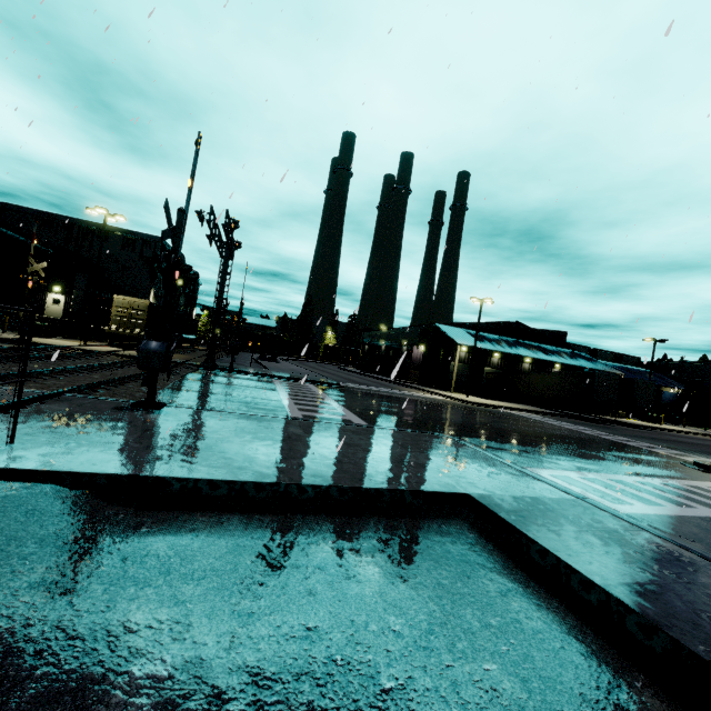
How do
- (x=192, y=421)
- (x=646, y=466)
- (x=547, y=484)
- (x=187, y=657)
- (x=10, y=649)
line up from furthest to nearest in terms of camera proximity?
(x=646, y=466) → (x=192, y=421) → (x=547, y=484) → (x=187, y=657) → (x=10, y=649)

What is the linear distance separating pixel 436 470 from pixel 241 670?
5.30 meters

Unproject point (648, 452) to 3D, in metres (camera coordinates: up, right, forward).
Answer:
(-4.76, 14.33, 17.41)

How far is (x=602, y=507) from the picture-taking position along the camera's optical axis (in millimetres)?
6582

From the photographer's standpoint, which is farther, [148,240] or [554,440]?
[148,240]

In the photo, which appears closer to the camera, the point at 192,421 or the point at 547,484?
the point at 547,484

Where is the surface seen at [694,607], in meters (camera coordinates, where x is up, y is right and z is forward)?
(-2.64, 3.56, 3.73)

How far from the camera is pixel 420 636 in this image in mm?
3350

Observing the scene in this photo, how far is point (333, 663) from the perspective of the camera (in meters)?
2.90

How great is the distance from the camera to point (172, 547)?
4.02 m

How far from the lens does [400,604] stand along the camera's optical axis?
3.74 meters

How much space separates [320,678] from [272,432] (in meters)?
5.92

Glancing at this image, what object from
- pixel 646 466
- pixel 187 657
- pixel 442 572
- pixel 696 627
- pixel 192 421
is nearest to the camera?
pixel 187 657

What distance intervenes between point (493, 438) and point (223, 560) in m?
12.6

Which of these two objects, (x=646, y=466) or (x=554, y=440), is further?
(x=554, y=440)

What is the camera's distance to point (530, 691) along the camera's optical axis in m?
2.93

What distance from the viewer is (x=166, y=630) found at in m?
2.93

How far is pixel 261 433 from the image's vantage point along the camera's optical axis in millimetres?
8125

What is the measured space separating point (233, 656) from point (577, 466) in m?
11.9

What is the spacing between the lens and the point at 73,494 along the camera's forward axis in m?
4.55

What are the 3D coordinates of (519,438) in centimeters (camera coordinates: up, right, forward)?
(-360, 713, 1548)

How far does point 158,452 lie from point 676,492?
13.0m

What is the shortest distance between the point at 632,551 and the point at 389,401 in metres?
17.5
